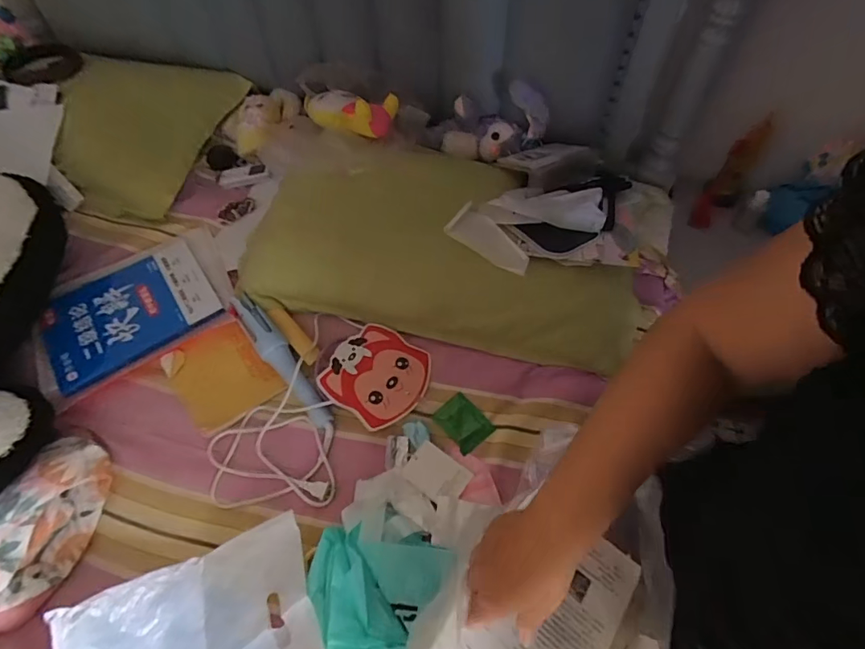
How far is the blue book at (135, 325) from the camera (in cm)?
85.2
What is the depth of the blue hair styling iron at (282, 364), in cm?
78.1
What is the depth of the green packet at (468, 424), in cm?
74.2
